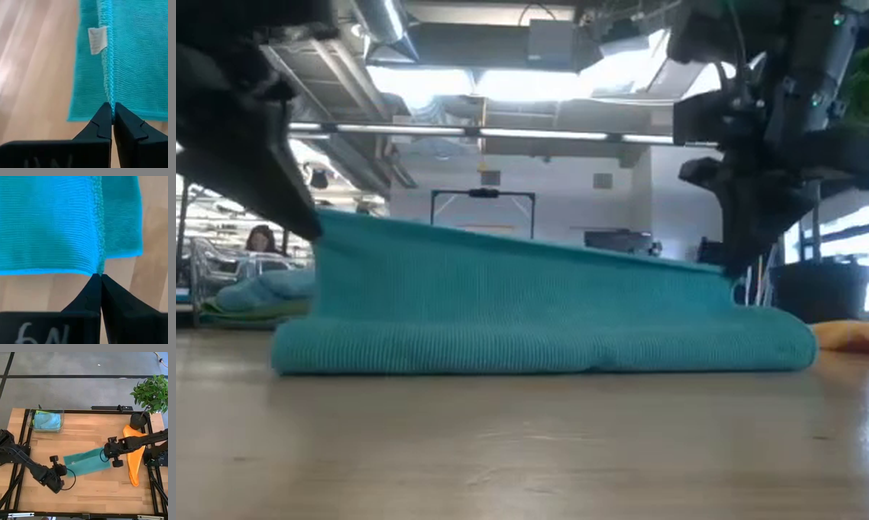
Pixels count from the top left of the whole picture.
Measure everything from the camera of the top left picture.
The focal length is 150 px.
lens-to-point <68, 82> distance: 9 in
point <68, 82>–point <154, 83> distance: 5 in
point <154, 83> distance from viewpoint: 6 in
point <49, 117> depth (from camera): 9 in
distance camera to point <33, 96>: 10 in
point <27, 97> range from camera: 10 in
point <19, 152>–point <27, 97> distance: 9 in
